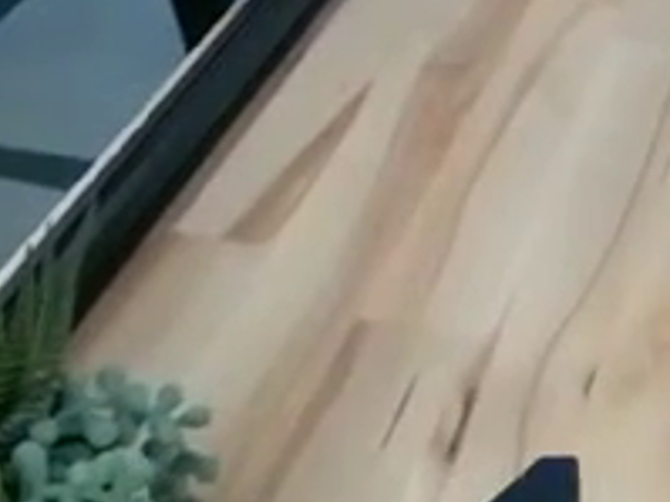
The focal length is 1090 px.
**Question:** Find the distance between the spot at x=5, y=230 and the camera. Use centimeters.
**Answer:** 180.6

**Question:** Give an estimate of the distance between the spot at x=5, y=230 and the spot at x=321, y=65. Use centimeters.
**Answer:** 139.0

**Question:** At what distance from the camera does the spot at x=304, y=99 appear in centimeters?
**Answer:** 48.5

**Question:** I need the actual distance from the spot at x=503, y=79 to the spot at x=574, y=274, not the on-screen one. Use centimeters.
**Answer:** 12.3

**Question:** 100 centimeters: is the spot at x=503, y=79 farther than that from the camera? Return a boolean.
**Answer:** False

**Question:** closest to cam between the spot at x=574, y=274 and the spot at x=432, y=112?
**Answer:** spot at x=574, y=274

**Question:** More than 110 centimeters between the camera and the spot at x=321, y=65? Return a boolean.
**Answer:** False

